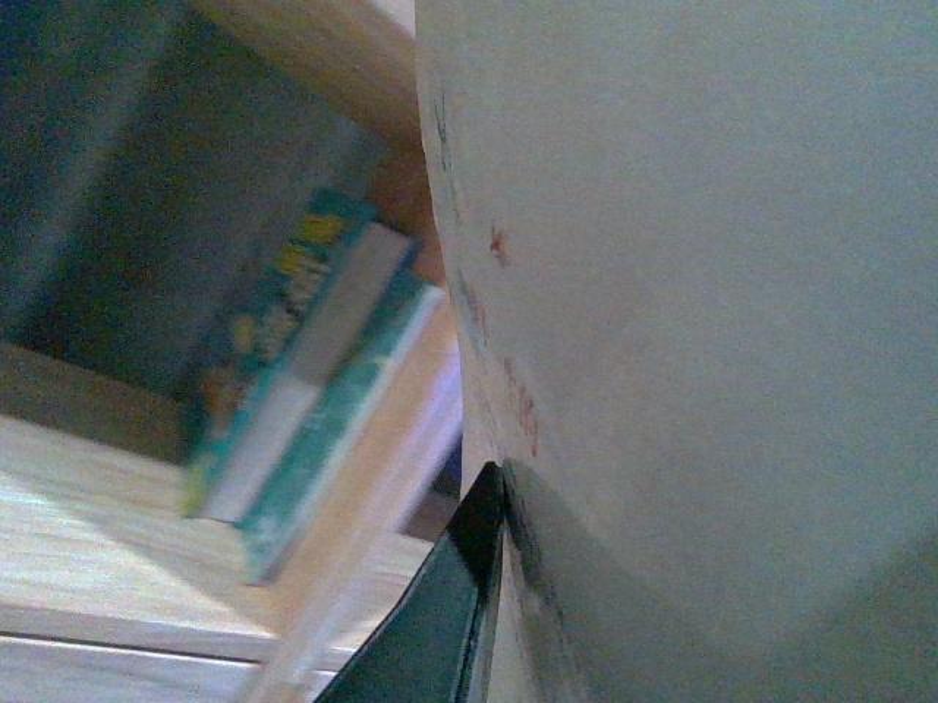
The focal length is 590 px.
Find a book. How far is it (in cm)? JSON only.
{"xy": [337, 421], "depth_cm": 37.9}
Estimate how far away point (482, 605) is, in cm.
6.7
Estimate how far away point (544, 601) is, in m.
0.080
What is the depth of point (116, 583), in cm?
31.6
